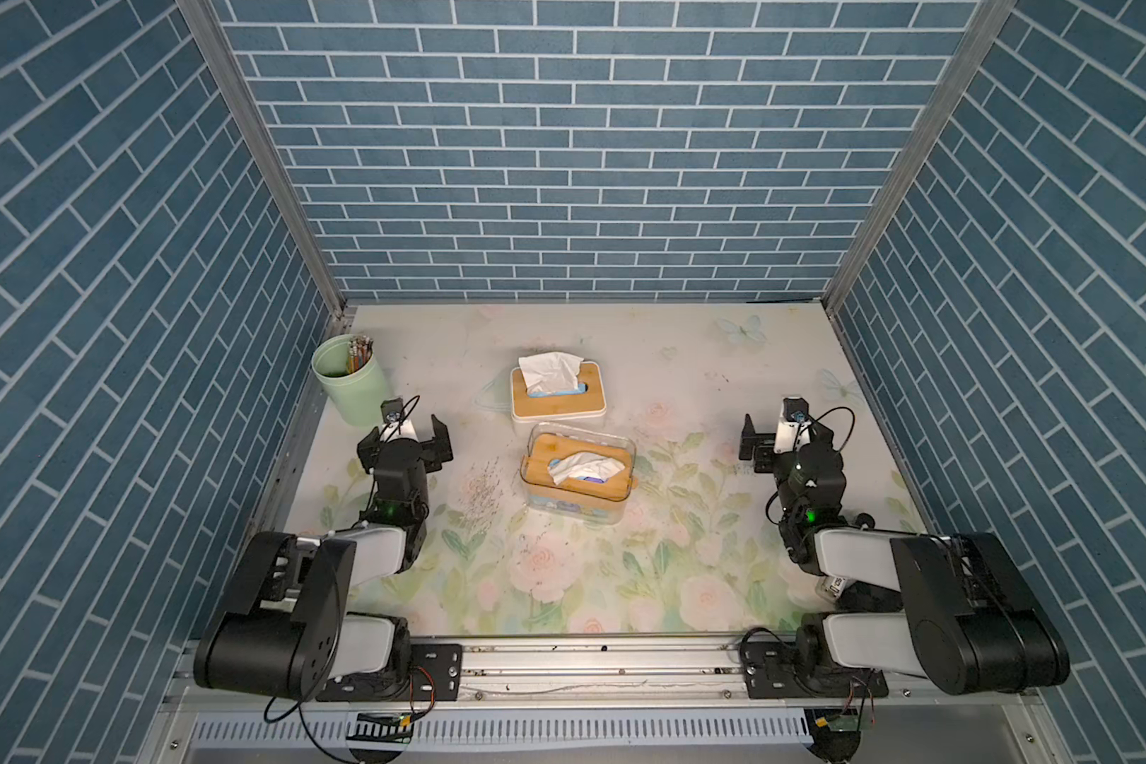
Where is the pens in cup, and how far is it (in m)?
(358, 350), 0.906 m
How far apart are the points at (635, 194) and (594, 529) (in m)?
0.643
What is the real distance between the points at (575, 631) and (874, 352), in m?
0.838
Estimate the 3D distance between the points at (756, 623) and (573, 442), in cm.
39.4
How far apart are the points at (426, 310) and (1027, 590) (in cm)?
110.0
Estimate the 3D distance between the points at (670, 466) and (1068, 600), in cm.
55.8
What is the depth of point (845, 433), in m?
1.031
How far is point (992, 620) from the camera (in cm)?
44.3
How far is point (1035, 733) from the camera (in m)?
0.711
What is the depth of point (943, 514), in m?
0.916
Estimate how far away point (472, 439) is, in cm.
100.7
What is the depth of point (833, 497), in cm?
69.0
